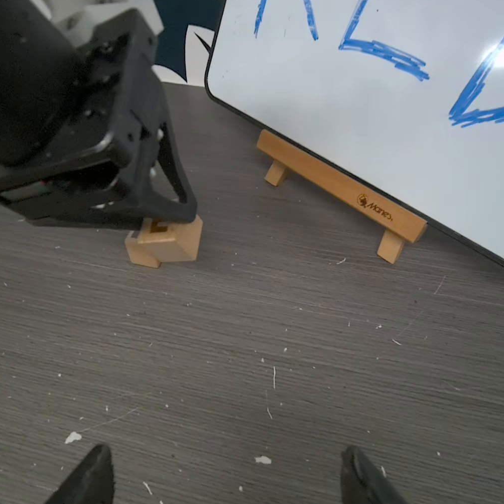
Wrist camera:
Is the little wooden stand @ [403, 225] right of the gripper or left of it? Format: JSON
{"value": "right"}
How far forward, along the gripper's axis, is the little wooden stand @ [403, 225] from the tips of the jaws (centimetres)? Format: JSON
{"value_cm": 21.8}
